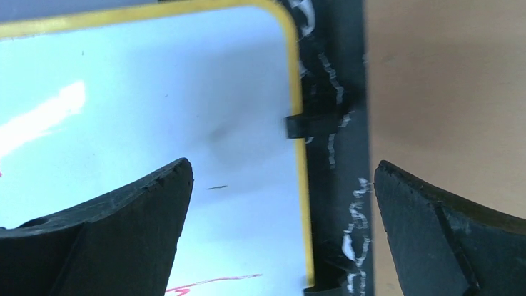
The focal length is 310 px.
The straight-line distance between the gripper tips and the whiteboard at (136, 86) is 3.3 in.
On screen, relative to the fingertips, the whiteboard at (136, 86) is higher.
